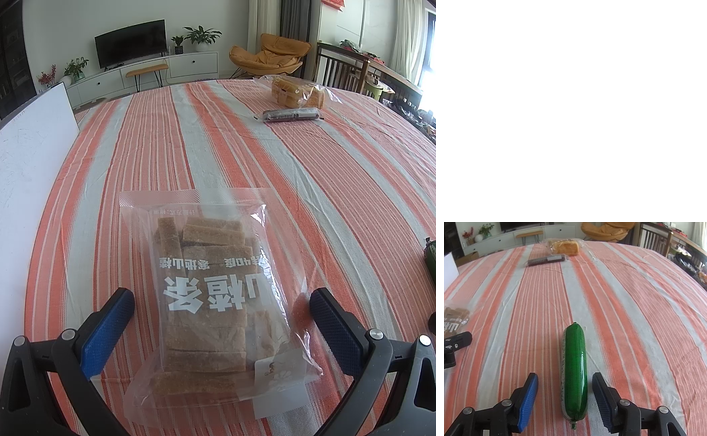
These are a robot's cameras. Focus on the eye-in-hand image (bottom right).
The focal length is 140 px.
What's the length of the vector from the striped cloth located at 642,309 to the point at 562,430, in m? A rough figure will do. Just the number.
0.20
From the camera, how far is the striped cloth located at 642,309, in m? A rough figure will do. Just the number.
0.20
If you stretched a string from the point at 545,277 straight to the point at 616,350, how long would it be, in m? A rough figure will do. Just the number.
0.20
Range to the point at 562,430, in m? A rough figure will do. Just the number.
0.09
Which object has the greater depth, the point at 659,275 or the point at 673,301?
point at 659,275
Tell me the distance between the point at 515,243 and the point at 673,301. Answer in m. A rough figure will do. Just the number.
2.83
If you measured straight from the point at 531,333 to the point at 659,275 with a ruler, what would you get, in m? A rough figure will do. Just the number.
0.36
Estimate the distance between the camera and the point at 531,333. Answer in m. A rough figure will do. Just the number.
0.16
